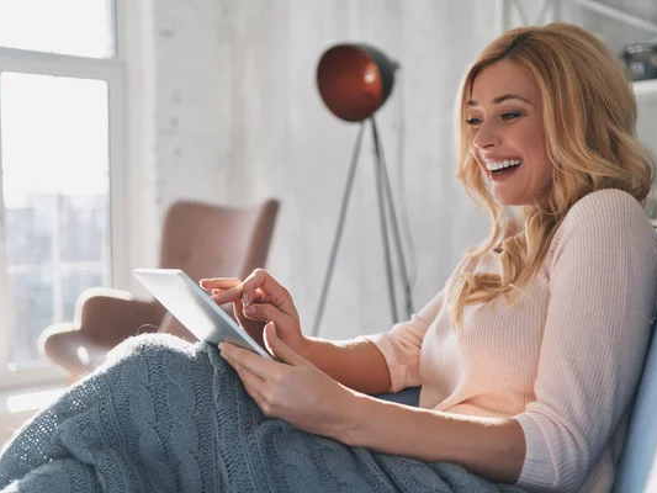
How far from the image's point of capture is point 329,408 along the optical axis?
42.3 inches

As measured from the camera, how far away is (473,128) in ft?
5.10

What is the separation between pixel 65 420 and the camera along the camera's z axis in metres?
1.01

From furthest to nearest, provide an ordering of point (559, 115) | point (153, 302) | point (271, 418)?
1. point (153, 302)
2. point (559, 115)
3. point (271, 418)

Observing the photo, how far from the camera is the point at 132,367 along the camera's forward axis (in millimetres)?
1074

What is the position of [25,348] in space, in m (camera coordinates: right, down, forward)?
(-1.44, 0.48, 3.77)

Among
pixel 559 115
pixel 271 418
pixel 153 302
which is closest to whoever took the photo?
pixel 271 418

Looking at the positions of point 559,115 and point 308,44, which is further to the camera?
point 308,44

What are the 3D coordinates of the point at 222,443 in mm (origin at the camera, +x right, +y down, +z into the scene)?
(-137, 255, 1029)

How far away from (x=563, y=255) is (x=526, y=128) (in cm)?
31

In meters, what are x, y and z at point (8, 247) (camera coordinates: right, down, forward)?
(-1.50, 0.00, 3.71)

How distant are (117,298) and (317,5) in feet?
5.62

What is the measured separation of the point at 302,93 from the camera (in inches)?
149

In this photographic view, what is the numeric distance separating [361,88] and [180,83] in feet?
4.57

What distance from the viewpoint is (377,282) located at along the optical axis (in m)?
3.45

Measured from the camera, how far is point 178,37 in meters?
3.90

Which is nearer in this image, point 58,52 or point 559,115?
point 559,115

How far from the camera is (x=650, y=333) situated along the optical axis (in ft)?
3.92

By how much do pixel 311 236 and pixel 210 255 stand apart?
2.87 feet

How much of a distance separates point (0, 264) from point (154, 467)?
9.42 ft

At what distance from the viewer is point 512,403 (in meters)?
1.26

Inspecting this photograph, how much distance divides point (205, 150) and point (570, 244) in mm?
3026
